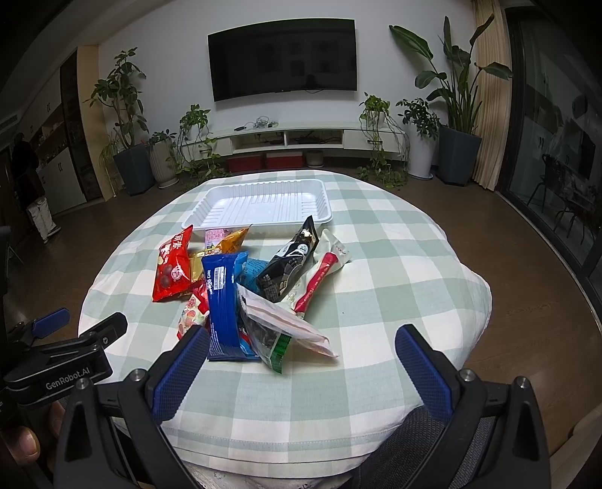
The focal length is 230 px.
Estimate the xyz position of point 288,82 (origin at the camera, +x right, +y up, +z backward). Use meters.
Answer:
(-0.127, 1.639, -1.634)

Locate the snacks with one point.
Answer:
(242,292)

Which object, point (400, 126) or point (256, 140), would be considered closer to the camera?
point (400, 126)

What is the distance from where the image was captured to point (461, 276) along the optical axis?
0.27 m

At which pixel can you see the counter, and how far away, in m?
[395, 263], 0.301 m

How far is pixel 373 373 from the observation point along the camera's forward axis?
18.8cm

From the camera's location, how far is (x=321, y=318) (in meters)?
0.24

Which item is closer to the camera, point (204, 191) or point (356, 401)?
point (356, 401)

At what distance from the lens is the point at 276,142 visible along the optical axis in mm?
1950

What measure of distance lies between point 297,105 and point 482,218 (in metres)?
1.89

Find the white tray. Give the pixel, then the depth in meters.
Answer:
(263, 203), 0.464 meters

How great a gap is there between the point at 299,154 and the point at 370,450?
214.8 cm

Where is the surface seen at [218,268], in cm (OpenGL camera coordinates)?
(-8.3, -0.7, -21.5)

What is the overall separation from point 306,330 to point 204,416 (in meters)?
0.12

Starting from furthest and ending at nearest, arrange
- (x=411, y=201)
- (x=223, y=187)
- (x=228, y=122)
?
(x=228, y=122) > (x=411, y=201) > (x=223, y=187)

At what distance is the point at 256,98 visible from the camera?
69.37 inches

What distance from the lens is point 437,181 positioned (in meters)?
1.82

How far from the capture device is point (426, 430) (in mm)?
131

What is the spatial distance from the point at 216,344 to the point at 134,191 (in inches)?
105.20

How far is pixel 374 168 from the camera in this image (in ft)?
6.00
